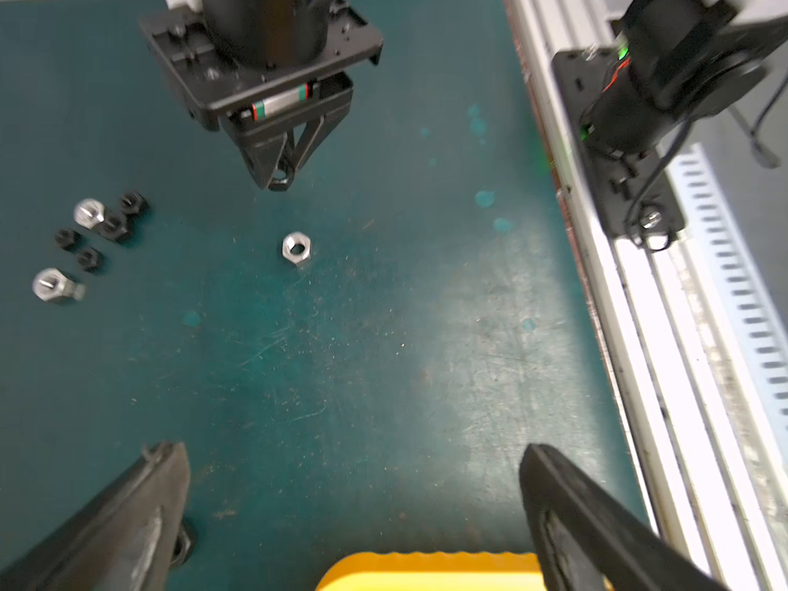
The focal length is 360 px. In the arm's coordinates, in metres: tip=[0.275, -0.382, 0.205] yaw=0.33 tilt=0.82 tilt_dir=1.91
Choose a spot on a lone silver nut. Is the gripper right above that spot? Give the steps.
Lone silver nut: pixel (298, 246)
Spot straight below the gripper: (355, 423)
Offset right in the image: about -0.050 m
Offset up in the image: about 0.134 m
Image right, in the arm's axes = (cos(yaw), sin(yaw)) = (cos(0.33), sin(0.33)) = (0.946, 0.324)
Image up, in the arm's axes = (-sin(yaw), cos(yaw)) = (-0.324, 0.946)
Move = offset right * image right + offset up * image up = -0.050 * (0.946, 0.324) + 0.134 * (-0.324, 0.946) = (-0.091, 0.111) m
Goal = tip + move = (0.275, -0.382) + (-0.091, 0.111) = (0.184, -0.271) m
Distance to move = sqrt((-0.091)^2 + 0.111^2) = 0.144 m
Lined up (within 0.02 m)? 0.144 >= 0.02, so no
